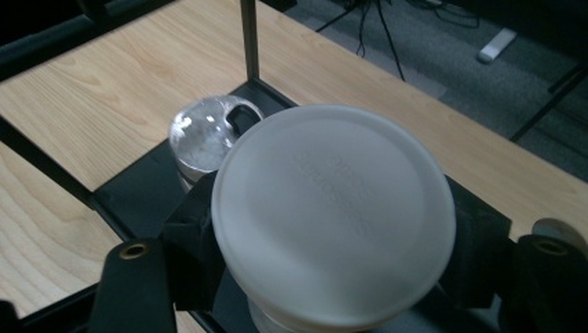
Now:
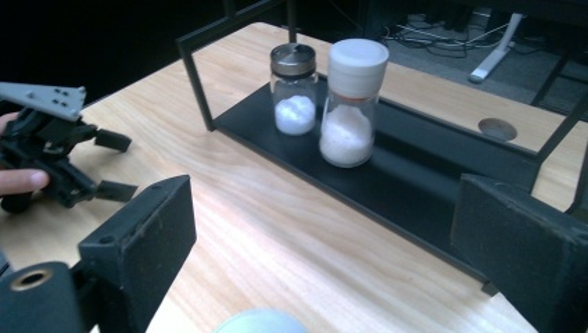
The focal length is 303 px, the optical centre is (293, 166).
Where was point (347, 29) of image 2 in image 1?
out of view
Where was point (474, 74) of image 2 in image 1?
[484, 52]
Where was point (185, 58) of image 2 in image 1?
out of view
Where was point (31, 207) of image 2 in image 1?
out of view
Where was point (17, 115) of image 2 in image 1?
out of view
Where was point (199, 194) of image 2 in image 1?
out of view
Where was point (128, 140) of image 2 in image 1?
out of view
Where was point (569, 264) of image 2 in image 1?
on the gripper
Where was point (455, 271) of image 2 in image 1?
out of view
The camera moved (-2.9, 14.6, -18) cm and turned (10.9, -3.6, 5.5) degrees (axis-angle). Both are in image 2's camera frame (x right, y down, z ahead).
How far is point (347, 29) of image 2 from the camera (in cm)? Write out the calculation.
Same point in image 1: out of view, so can't triangulate
Depth ≈ 187.0 cm
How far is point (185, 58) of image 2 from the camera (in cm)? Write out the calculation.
Same point in image 1: out of view, so can't triangulate
Depth ≈ 34.2 cm
